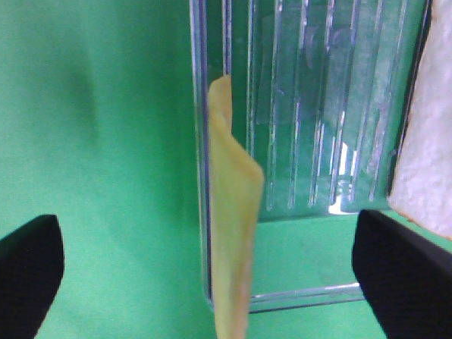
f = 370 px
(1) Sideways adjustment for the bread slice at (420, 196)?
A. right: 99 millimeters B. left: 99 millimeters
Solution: A
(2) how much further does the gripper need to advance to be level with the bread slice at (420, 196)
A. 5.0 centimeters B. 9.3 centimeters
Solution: A
